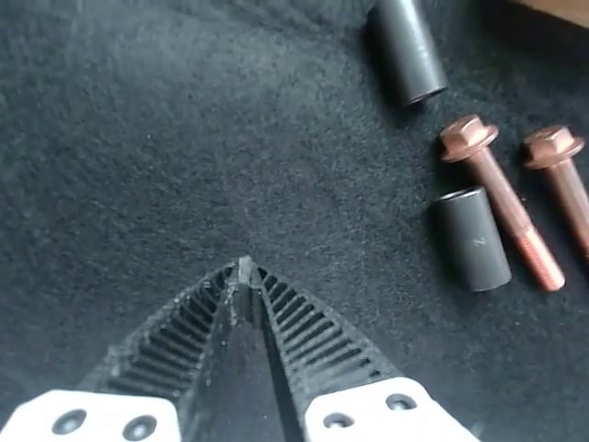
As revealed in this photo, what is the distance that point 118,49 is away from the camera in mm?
128

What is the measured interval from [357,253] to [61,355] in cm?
9.7

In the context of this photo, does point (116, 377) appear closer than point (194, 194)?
Yes

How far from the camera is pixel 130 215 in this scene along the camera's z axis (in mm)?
128

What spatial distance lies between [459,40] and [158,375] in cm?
14.6

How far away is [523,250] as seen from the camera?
15.0cm

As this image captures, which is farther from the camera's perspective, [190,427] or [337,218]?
[337,218]

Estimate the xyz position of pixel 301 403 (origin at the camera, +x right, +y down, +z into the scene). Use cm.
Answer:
(0.3, 3.4, 7.6)

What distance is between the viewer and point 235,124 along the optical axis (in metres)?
0.135

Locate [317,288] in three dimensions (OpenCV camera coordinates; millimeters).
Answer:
(10, 25, 140)

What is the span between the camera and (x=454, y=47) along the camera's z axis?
15.1cm

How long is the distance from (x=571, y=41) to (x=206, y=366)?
0.175 meters

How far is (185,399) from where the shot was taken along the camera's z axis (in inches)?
3.01

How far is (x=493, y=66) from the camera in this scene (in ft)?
0.504

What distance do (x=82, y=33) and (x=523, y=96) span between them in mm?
153

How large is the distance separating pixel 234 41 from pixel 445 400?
14.3 cm

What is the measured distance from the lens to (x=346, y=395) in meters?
0.077

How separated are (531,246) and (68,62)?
0.537 ft

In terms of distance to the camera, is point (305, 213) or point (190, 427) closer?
point (190, 427)

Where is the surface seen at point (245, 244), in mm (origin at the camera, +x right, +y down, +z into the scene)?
(-13, 10, 135)

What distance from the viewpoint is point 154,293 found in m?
0.129
